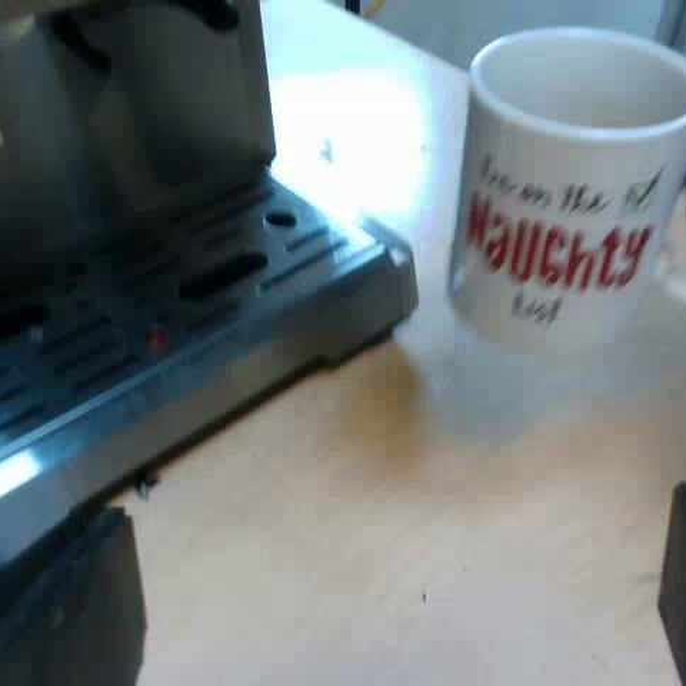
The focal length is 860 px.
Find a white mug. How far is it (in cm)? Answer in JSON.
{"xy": [570, 200], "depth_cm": 28.5}
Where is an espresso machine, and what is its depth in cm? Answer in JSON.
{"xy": [120, 100], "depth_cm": 44.6}
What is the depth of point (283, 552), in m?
0.408
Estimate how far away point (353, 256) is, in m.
0.482
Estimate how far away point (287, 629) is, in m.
0.380
